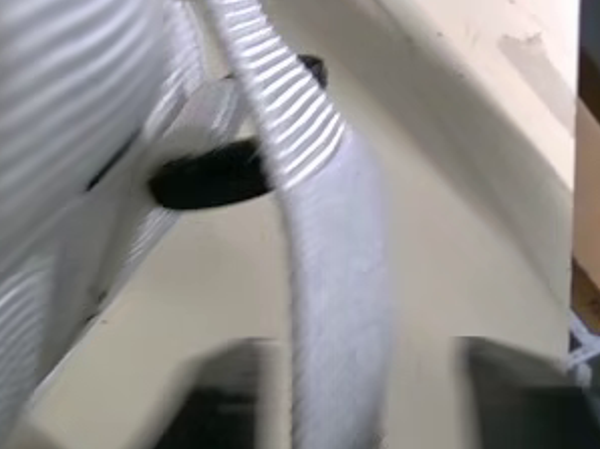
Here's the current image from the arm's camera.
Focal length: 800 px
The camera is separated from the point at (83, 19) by 7cm.
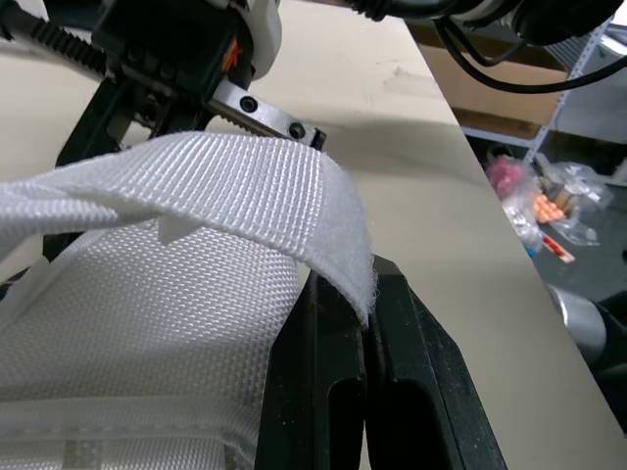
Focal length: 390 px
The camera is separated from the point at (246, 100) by 14cm.
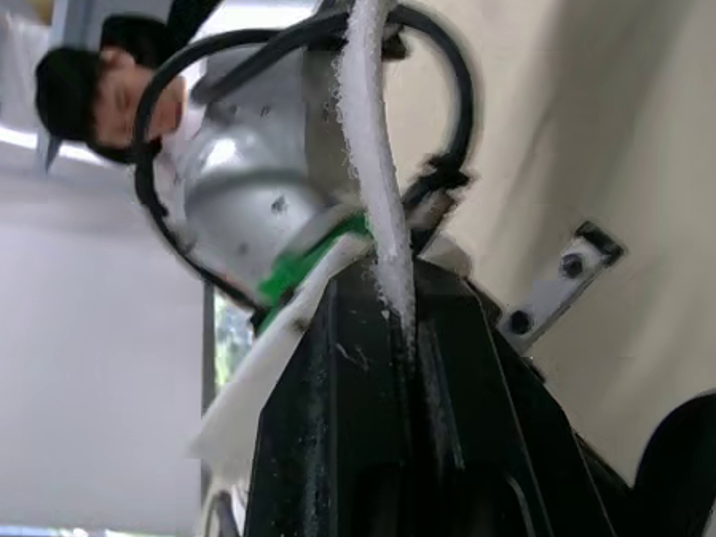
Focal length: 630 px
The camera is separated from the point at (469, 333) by 7cm.
